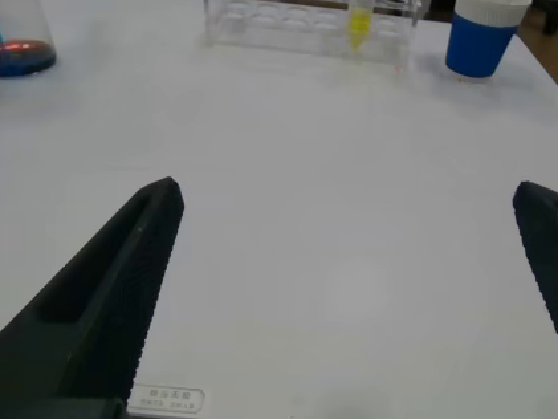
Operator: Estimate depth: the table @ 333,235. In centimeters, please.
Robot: About 30.0 cm.
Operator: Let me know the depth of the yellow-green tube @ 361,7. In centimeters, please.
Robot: About 46.4 cm.
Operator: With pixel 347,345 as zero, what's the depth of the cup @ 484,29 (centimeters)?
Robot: About 19.4 cm.
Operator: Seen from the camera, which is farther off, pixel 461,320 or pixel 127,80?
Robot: Pixel 127,80.
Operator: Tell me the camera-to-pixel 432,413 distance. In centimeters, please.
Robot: About 21.1 cm.
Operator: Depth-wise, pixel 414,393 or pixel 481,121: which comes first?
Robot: Pixel 414,393.
